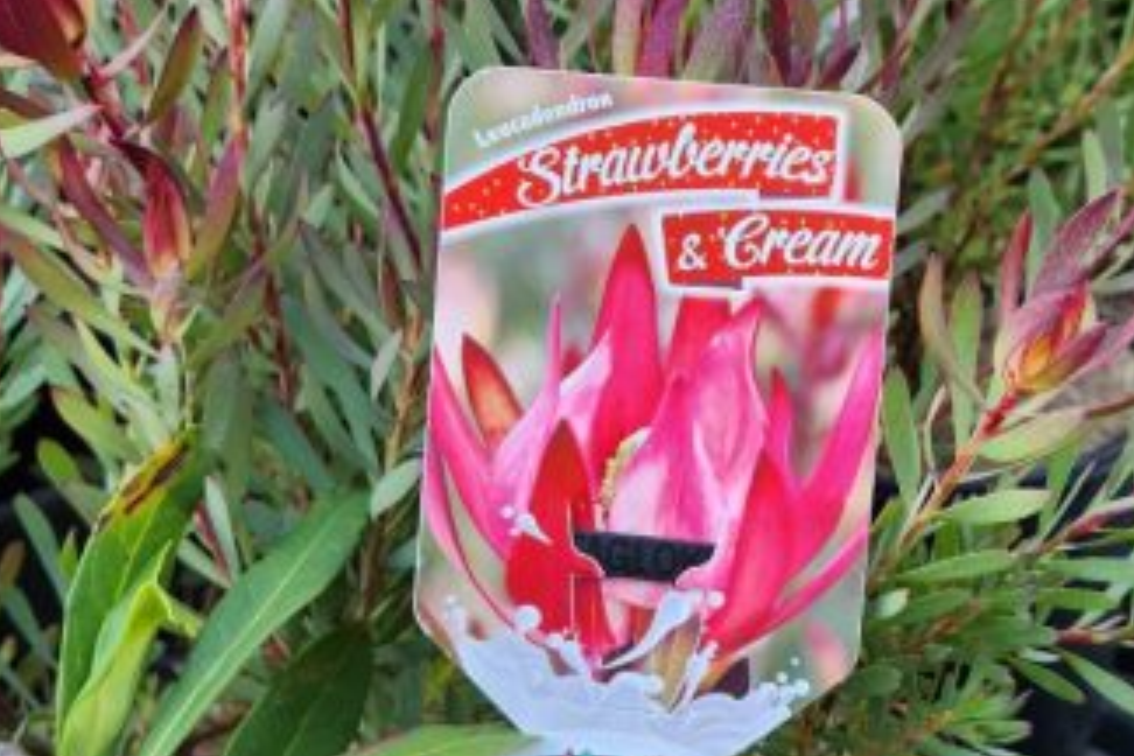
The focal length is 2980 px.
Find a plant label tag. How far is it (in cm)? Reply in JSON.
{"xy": [656, 400], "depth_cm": 63.7}
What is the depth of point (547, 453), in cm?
63.6
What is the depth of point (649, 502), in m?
0.64
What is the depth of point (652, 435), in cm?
63.7
